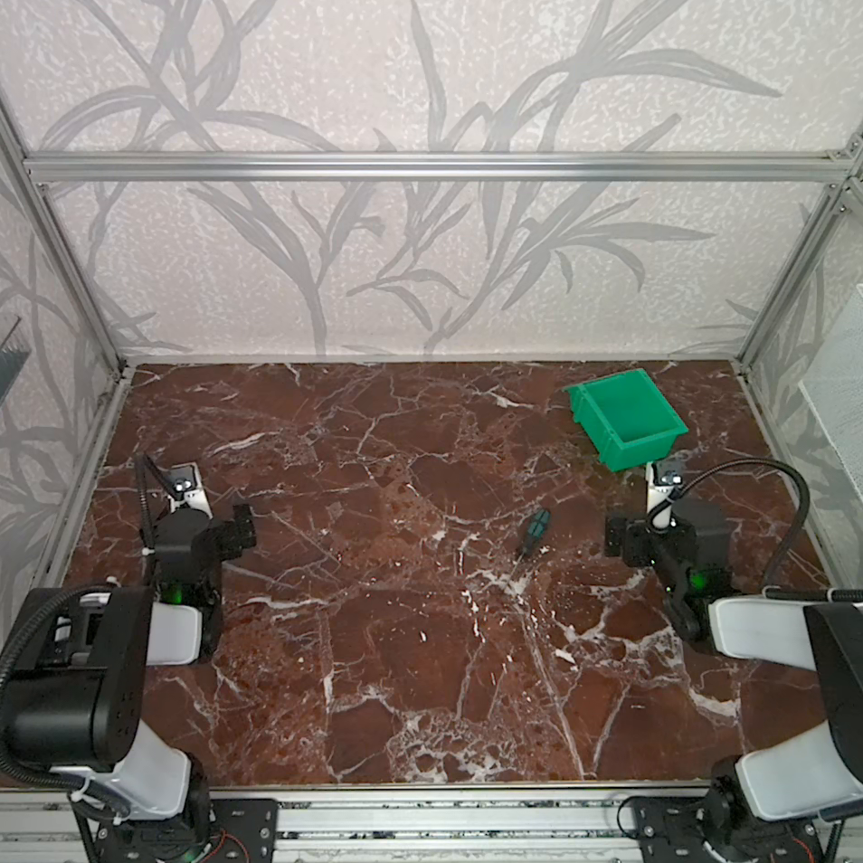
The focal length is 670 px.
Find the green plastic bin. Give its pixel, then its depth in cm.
(625, 418), 105.2 cm
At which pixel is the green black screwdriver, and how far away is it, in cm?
(541, 524), 99.7 cm
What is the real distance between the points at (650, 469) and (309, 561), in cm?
49.4
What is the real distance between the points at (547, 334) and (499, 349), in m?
0.09
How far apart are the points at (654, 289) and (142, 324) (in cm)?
92.2
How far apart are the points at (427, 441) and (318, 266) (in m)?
0.35
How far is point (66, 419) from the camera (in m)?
1.13
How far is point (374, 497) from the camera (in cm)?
105.1
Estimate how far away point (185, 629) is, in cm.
65.9
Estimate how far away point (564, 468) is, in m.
1.09
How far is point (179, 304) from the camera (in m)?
1.18
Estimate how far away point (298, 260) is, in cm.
111.4
